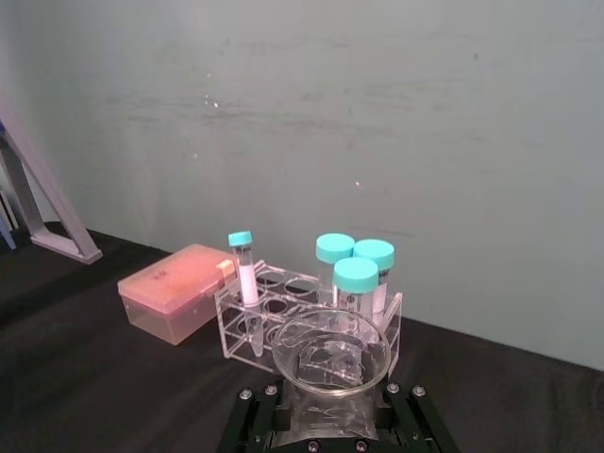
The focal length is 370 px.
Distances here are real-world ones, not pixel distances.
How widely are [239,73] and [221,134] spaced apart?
0.14 meters

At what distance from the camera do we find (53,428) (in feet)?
1.00

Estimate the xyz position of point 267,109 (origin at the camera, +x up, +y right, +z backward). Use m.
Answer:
(0.232, -0.067, -0.732)

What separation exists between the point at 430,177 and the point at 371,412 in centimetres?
55.4

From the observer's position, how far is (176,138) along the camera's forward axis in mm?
885

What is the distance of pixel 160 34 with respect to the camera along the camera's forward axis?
78.6 centimetres

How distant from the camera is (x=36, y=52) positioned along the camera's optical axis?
101.4 centimetres

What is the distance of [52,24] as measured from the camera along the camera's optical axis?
0.94 metres

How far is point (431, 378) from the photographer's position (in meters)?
0.33

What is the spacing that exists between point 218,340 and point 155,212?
731 millimetres

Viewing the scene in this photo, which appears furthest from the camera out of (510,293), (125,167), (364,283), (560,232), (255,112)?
(125,167)

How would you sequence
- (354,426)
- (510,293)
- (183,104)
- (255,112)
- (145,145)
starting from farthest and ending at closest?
(145,145) > (183,104) > (255,112) > (510,293) > (354,426)

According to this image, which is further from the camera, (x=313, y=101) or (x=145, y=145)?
(x=145, y=145)

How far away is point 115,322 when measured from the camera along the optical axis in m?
0.43

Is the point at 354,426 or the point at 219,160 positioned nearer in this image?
the point at 354,426

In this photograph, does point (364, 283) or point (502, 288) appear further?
point (502, 288)

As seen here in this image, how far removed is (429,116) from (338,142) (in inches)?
6.58

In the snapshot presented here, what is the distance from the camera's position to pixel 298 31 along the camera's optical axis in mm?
640

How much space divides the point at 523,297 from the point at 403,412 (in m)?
0.62

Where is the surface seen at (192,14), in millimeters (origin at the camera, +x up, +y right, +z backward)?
(421, -217, -729)

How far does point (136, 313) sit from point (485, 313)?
584 mm

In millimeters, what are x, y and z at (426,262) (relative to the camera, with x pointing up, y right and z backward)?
(-66, 232, -693)

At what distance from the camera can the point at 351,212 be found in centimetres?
72.8
